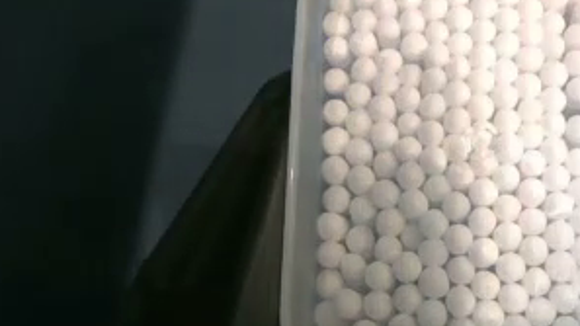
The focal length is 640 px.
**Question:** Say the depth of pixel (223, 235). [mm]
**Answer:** 98 millimeters

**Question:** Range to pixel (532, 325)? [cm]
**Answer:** 9 centimeters

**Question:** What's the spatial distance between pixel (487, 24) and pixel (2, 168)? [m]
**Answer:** 0.18 meters

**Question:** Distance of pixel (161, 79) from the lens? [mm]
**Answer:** 223 millimeters

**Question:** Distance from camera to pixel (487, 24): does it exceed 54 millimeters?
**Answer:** yes

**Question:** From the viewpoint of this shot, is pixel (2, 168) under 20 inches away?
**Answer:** yes

